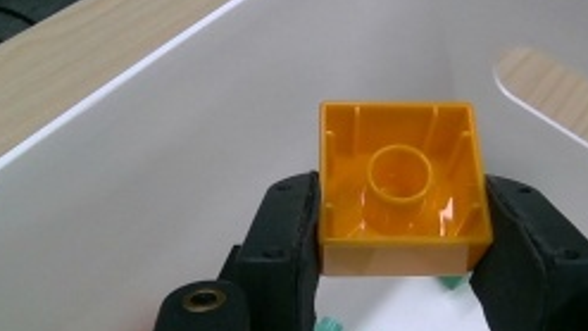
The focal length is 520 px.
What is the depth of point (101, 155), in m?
0.125
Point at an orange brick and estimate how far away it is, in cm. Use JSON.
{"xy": [401, 186], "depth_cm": 10.5}
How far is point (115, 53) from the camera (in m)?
0.313
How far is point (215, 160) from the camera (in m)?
0.167
